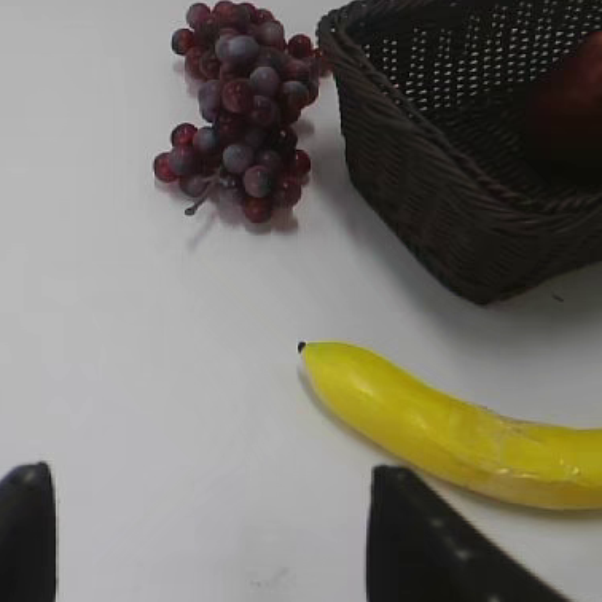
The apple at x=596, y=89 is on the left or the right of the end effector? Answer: Right.
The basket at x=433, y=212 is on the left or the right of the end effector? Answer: Right.
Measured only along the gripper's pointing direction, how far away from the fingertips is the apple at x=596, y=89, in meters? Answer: About 0.367 m.
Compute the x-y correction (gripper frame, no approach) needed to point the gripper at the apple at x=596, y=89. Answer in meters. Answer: 0.223 m right, then 0.032 m up.
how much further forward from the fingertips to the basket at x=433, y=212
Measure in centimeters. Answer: About 29.6 cm.
